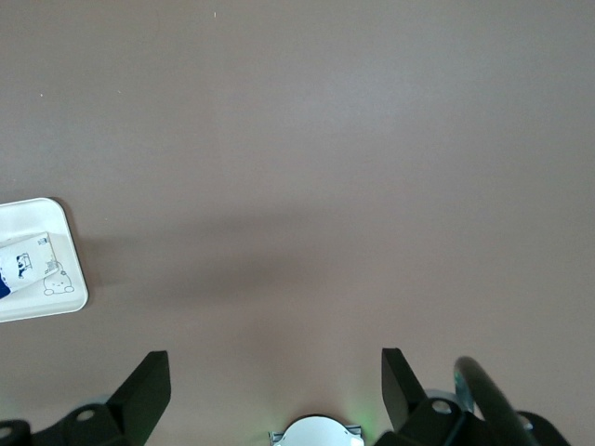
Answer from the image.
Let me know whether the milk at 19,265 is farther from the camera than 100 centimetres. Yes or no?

No.

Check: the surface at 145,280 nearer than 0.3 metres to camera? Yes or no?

No.

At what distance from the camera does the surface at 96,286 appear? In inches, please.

26.6 inches.

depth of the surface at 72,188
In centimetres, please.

63.7 centimetres.

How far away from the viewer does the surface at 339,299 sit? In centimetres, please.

66.4 centimetres.

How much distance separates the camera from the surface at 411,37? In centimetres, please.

56.7 centimetres.

